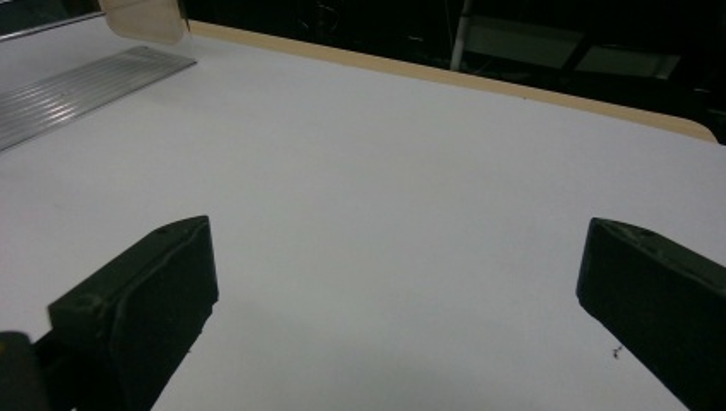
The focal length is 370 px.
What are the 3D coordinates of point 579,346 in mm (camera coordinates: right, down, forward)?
(106, 69, 180)

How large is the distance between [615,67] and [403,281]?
150.1 cm

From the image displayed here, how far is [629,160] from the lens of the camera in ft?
0.99

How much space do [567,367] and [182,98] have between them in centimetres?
37.0

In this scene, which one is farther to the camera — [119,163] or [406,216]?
[119,163]

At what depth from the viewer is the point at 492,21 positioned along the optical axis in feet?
4.84

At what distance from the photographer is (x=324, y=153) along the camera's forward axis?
0.966ft

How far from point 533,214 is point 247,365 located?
0.20m

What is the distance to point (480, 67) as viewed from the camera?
170.6 cm

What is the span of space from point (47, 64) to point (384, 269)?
0.44 meters

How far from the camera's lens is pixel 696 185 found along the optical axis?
0.28 metres

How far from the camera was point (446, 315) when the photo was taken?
0.625 ft

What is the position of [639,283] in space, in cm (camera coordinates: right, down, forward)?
(5.6, 1.6, 7.5)

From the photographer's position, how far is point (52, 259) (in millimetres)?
208

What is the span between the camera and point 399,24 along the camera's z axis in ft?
5.74

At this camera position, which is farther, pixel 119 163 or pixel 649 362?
pixel 119 163

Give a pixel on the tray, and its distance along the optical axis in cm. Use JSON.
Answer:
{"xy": [76, 88], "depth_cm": 36.0}

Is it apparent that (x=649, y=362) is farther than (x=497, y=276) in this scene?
No
